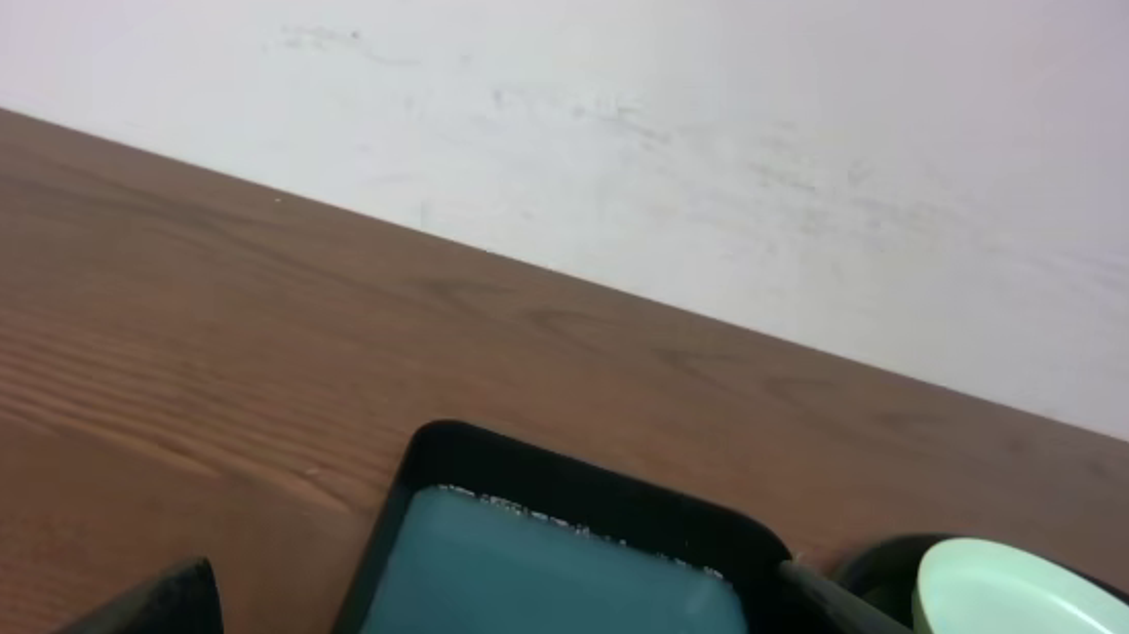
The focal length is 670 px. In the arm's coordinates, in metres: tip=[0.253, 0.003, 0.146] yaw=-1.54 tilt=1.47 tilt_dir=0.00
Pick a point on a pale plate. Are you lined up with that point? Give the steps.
Pale plate: pixel (1013, 614)
Spot straight below the gripper: below the image
Error right in the image ≈ 0.367 m
Error up in the image ≈ 0.187 m
Image right, in the arm's axes = (cos(yaw), sin(yaw)) = (cos(-1.54), sin(-1.54)) = (0.031, -1.000)
Image up, in the arm's axes = (-sin(yaw), cos(yaw)) = (1.000, 0.031)
Move = error right × image right + error up × image up = 0.367 × (0.031, -1.000) + 0.187 × (1.000, 0.031) = (0.198, -0.361) m
Goal = tip + move = (0.253, 0.003) + (0.198, -0.361) = (0.451, -0.358) m
Distance to move = √(0.198² + (-0.361)²) = 0.412 m
Lined up (within 0.02 m)? 0.412 ≥ 0.02, so no
